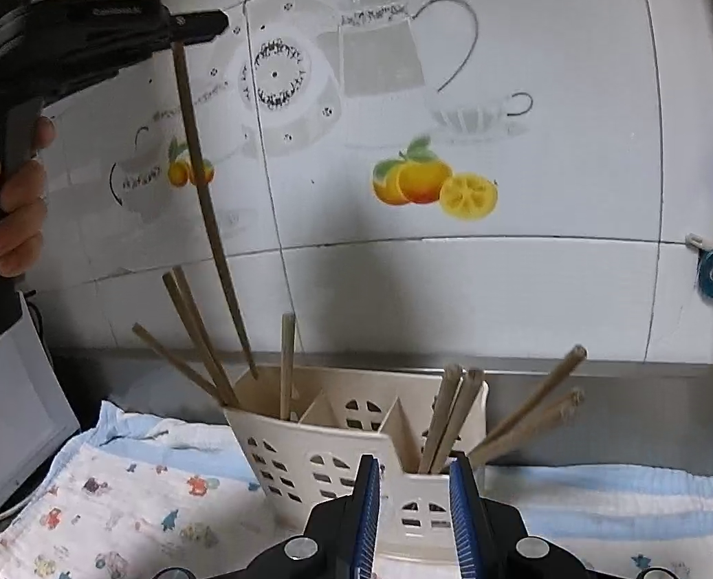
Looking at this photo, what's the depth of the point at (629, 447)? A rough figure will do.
31cm.
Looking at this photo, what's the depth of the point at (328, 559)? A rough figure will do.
7cm.
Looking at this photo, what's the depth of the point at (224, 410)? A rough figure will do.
30cm.
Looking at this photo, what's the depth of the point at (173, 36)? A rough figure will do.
20cm.
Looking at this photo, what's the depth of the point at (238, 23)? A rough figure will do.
33cm.
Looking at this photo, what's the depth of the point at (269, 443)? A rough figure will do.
29cm.
